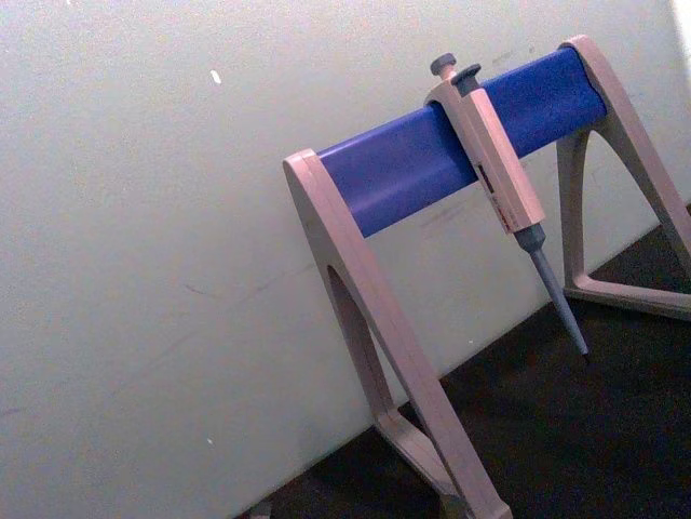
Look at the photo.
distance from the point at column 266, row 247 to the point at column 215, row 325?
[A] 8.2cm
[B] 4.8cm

A

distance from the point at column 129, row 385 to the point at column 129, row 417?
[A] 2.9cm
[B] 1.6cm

A

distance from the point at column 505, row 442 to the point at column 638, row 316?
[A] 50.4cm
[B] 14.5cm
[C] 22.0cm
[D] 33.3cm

B

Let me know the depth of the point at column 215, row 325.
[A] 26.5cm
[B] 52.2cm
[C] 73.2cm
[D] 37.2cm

D

